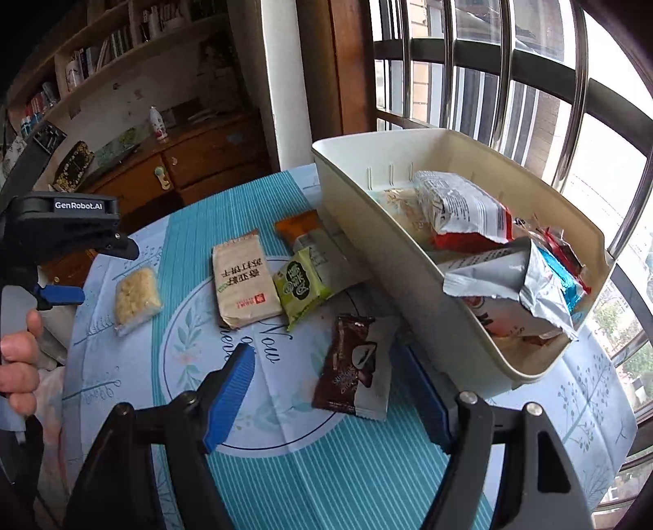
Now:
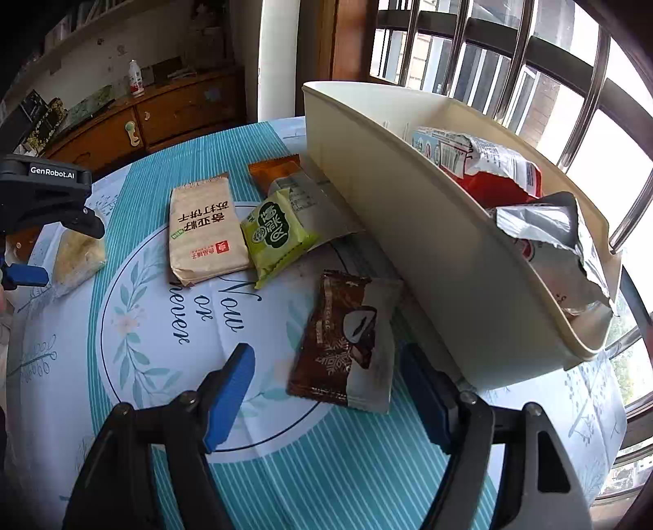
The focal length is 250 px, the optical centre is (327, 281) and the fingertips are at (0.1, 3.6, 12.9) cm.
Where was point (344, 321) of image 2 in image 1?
[353, 353]
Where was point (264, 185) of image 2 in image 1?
[289, 240]
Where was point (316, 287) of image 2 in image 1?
[333, 327]
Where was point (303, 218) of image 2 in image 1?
[321, 272]
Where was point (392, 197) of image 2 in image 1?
[386, 254]
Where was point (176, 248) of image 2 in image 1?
[223, 300]
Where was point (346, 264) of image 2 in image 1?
[357, 306]
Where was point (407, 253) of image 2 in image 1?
[401, 297]
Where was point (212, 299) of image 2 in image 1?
[254, 338]
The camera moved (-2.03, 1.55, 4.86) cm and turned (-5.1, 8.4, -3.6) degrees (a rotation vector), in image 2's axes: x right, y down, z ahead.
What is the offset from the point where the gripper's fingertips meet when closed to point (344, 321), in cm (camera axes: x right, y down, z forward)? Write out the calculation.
Same point in image 1: (353, 353)
Lens distortion: small
Corrected for the turn = (353, 353) rotated by (5.1, -8.4, 3.6) degrees = (312, 330)
Disparity in x = 312 - 344 = -32 px
Pixels from centre = 312 - 327 = -15 px
Depth = (focal length * move right - pixels from centre * move ahead) / disparity = (250 * (-2.03) - (-15) * 4.86) / (-32) = (-507.5 - (-72.9)) / (-32) = -434.6 / (-32) = 13.6 cm
Right of the camera = (x - centre x) * depth / focal length = (344 - 327) * 13.6 / 250 = 0.9 cm
Down from the camera = (y - centre y) * depth / focal length = (321 - 281) * 13.6 / 250 = 2.2 cm
Offset = (right, down, depth) - fingertips = (0.9, 2.2, 13.6) - (0.1, 3.6, 12.9) = (0.8, -1.4, 0.7) cm
Between the fingers? maybe
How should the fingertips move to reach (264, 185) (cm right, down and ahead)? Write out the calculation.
Same point in image 1: (289, 240)
Lens distortion: too large to triangulate
Depth: about 21.7 cm
Right of the camera: about -5.9 cm
Down from the camera: about -9.0 cm
Offset = (right, down, depth) - fingertips = (-5.9, -9.0, 21.7) - (0.1, 3.6, 12.9) = (-6.0, -12.6, 8.8) cm
Between the fingers? no
